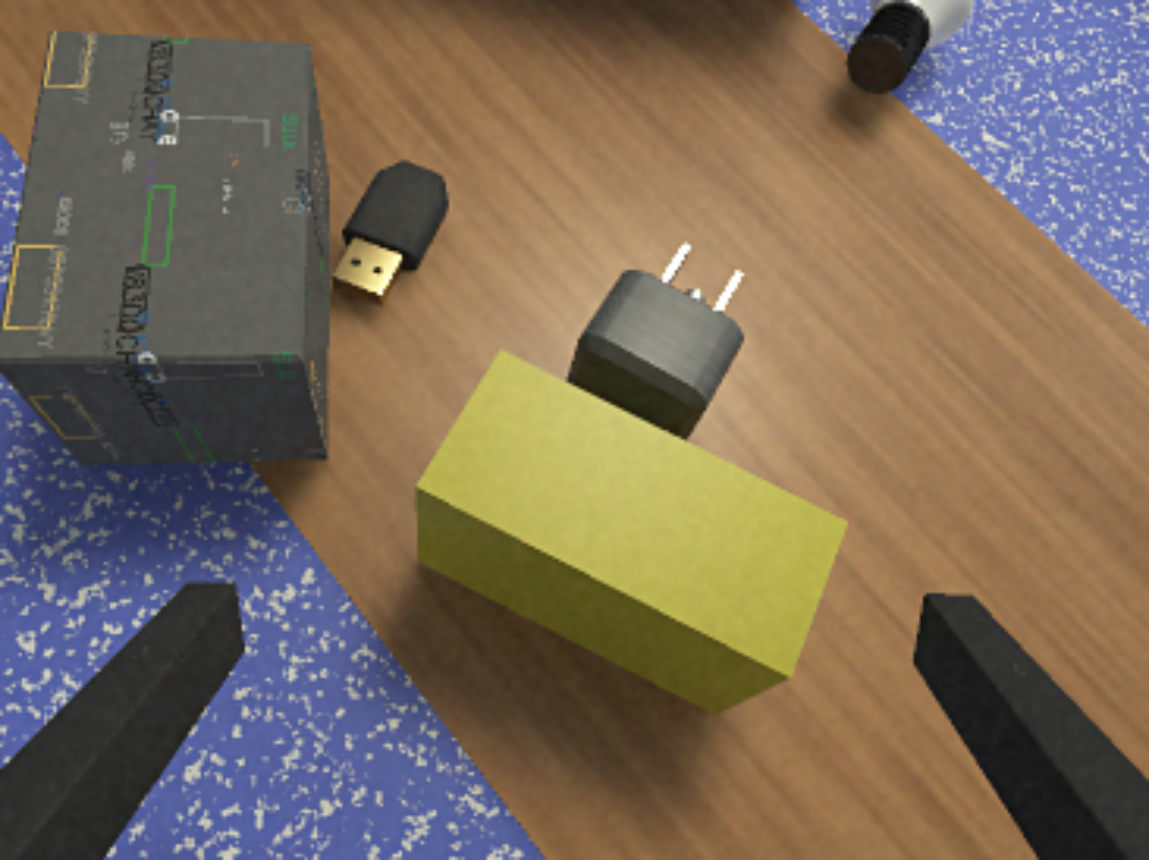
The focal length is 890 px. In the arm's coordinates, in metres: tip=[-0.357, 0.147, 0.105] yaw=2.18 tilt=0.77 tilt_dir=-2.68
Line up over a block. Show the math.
Block: at (623, 538)
Spot straight below the gripper: (529, 699)
Gap right in the image: about 0.010 m
Gap up in the image: about 0.020 m
Image right, in the arm's axes = (cos(yaw), sin(yaw)) = (cos(2.18), sin(2.18)) = (-0.572, 0.820)
Image up, in the arm's axes = (-sin(yaw), cos(yaw)) = (-0.820, -0.572)
Move = gap right * image right + gap up * image up = 0.010 * (-0.572, 0.820) + 0.020 * (-0.820, -0.572) = (-0.022, -0.003) m
Goal = tip + move = (-0.357, 0.147) + (-0.022, -0.003) = (-0.379, 0.144) m
Distance to move = sqrt((-0.022)^2 + (-0.003)^2) = 0.022 m
Lined up before moving (within 0.02 m)? 0.022 >= 0.02, so no
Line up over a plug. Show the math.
Plug: at (390, 230)
Spot straight below the gripper: (529, 699)
Gap right in the image: about -0.037 m
Gap up in the image: about 0.101 m
Image right, in the arm's axes = (cos(yaw), sin(yaw)) = (cos(2.18), sin(2.18)) = (-0.572, 0.820)
Image up, in the arm's axes = (-sin(yaw), cos(yaw)) = (-0.820, -0.572)
Move = gap right * image right + gap up * image up = -0.037 * (-0.572, 0.820) + 0.101 * (-0.820, -0.572) = (-0.062, -0.088) m
Goal = tip + move = (-0.357, 0.147) + (-0.062, -0.088) = (-0.419, 0.059) m
Distance to move = sqrt((-0.062)^2 + (-0.088)^2) = 0.108 m
Lined up before moving (within 0.02 m)? 0.108 >= 0.02, so no
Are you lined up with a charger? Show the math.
Charger: at (657, 349)
Spot straight below the gripper: (529, 699)
Gap right in the image: about 0.018 m
Gap up in the image: about 0.061 m
Image right, in the arm's axes = (cos(yaw), sin(yaw)) = (cos(2.18), sin(2.18)) = (-0.572, 0.820)
Image up, in the arm's axes = (-sin(yaw), cos(yaw)) = (-0.820, -0.572)
Move = gap right * image right + gap up * image up = 0.018 * (-0.572, 0.820) + 0.061 * (-0.820, -0.572) = (-0.060, -0.020) m
Goal = tip + move = (-0.357, 0.147) + (-0.060, -0.020) = (-0.417, 0.127) m
Distance to move = sqrt((-0.060)^2 + (-0.020)^2) = 0.063 m
Lined up (within 0.02 m)? 0.063 >= 0.02, so no
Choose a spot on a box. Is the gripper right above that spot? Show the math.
Box: at (174, 252)
Spot straight below the gripper: (529, 699)
Gap right in the image: about -0.069 m
Gap up in the image: about 0.066 m
Image right, in the arm's axes = (cos(yaw), sin(yaw)) = (cos(2.18), sin(2.18)) = (-0.572, 0.820)
Image up, in the arm's axes = (-sin(yaw), cos(yaw)) = (-0.820, -0.572)
Move = gap right * image right + gap up * image up = -0.069 * (-0.572, 0.820) + 0.066 * (-0.820, -0.572) = (-0.015, -0.094) m
Goal = tip + move = (-0.357, 0.147) + (-0.015, -0.094) = (-0.372, 0.053) m
Distance to move = sqrt((-0.015)^2 + (-0.094)^2) = 0.095 m
Lined up (within 0.02 m)? 0.095 >= 0.02, so no
